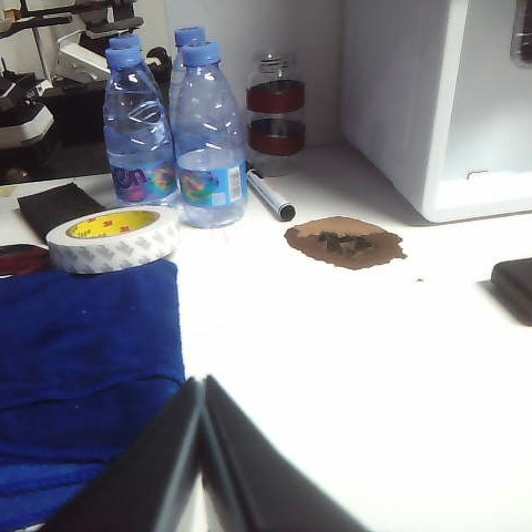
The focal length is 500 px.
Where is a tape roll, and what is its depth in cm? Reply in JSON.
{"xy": [113, 238], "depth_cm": 40.8}
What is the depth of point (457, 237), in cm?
43.1
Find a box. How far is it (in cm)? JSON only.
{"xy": [521, 286], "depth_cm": 33.6}
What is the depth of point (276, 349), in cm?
34.2
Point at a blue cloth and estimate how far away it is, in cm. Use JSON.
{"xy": [13, 377], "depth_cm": 32.5}
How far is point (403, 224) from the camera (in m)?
0.460
